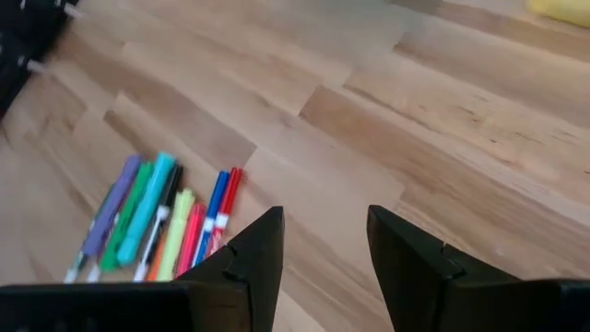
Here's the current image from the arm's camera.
After rotating the image 180 degrees, would the pale purple marker at (97, 236) be shown higher than the blue marker at (224, 175)? Yes
Camera's view: is leftward or rightward the way to push the red marker at (222, 218) so it ends up touching the pale purple marker at (97, 236)? Leftward
A scan reads the image's pixels row by row starting from the bottom. Which does it reach first, the blue marker at (224, 175) or the pale purple marker at (97, 236)? The pale purple marker
Drawing a vertical divider line midway between the blue marker at (224, 175) and the pale purple marker at (97, 236), which side of it is the blue marker at (224, 175) on, left or right? Right
